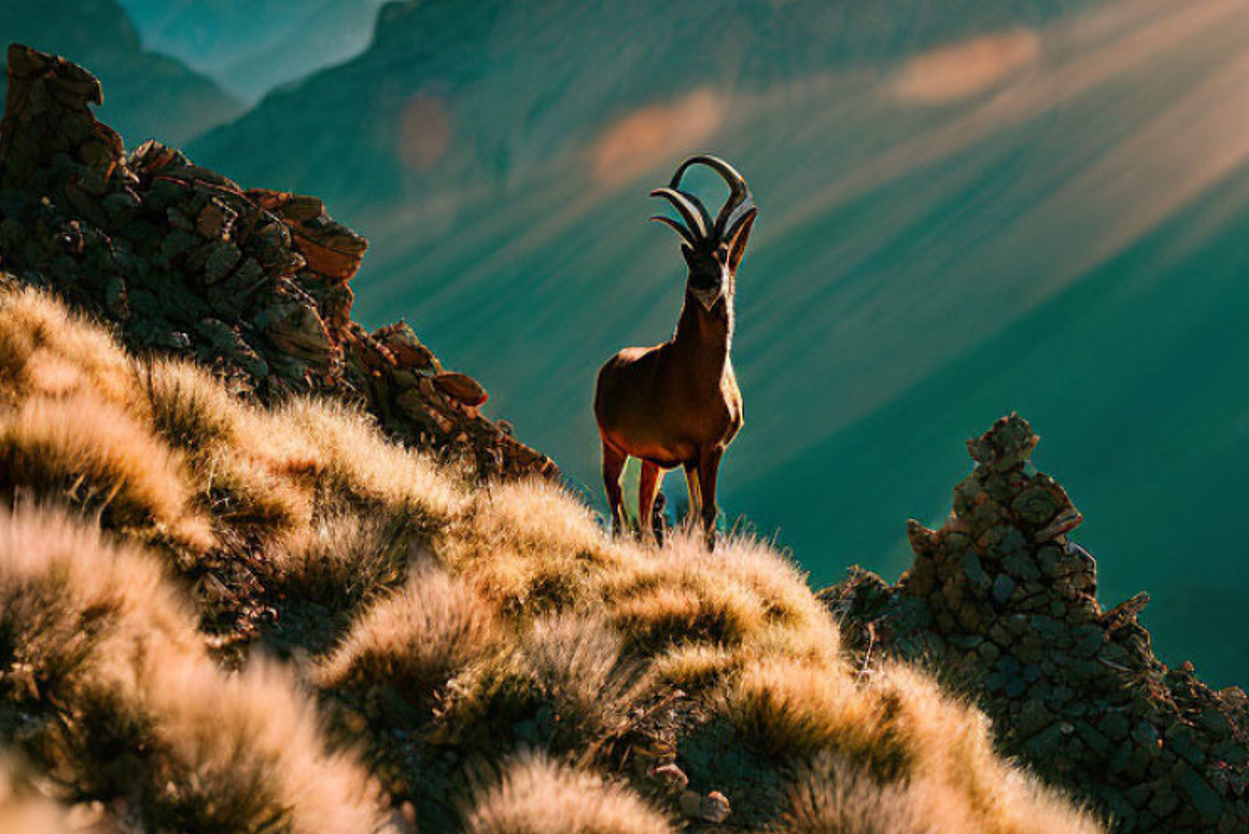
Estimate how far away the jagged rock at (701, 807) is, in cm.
487.5
